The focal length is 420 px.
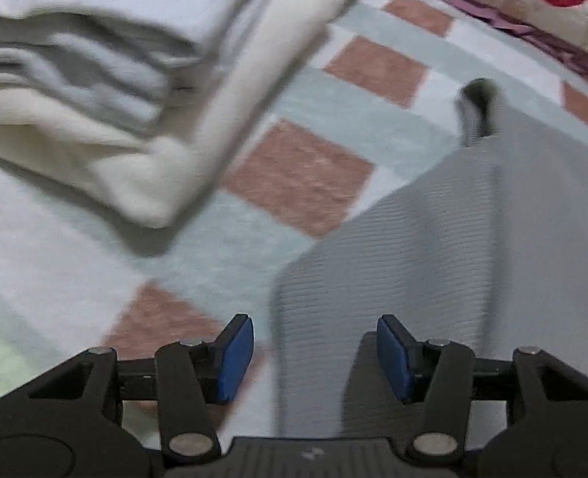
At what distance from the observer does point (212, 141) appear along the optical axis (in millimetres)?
189

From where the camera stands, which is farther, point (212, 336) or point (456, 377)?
point (212, 336)

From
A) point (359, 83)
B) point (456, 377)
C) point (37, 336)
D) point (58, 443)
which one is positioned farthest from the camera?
point (359, 83)

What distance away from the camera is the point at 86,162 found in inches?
6.84

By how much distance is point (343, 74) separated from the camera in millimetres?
292

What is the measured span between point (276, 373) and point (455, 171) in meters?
0.151

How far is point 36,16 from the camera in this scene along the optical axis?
0.442 ft

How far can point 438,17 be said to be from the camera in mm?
374

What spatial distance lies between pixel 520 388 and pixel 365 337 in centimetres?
10.4

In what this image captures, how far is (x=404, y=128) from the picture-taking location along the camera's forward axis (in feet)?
0.895

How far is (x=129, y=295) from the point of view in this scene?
0.619ft

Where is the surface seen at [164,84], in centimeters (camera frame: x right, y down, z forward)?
(-5.1, -5.9, 14.8)

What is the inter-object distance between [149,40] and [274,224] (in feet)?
0.376

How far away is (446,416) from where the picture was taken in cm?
6.8

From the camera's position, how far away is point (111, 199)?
0.177 meters

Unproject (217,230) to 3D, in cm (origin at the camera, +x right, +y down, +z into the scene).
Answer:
(-4.0, -0.4, 21.3)

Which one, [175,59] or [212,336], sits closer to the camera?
[175,59]

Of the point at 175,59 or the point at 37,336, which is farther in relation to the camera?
the point at 37,336

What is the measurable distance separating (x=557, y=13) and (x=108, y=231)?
492mm

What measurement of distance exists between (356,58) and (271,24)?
11.1 cm

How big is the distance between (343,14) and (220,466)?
37.6cm

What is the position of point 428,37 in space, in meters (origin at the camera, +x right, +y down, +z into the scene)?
(0.126, -0.190, 0.345)

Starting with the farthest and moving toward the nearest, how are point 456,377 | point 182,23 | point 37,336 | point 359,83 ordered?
point 359,83 > point 37,336 > point 182,23 > point 456,377
